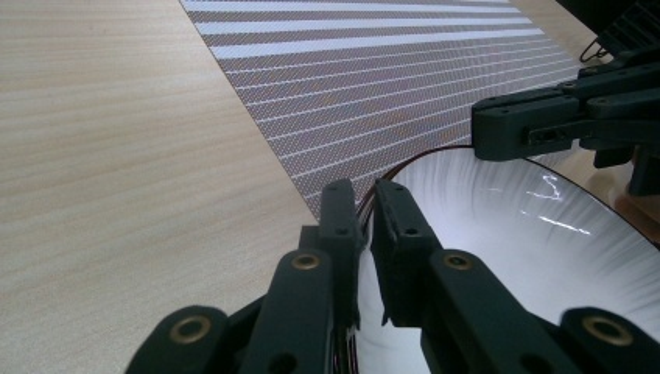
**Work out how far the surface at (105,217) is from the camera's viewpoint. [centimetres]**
12.9 centimetres or so.

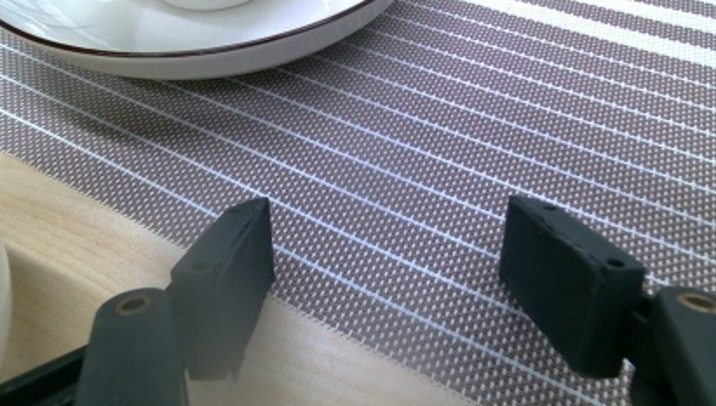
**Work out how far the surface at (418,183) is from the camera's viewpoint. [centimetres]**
12.2 centimetres or so.

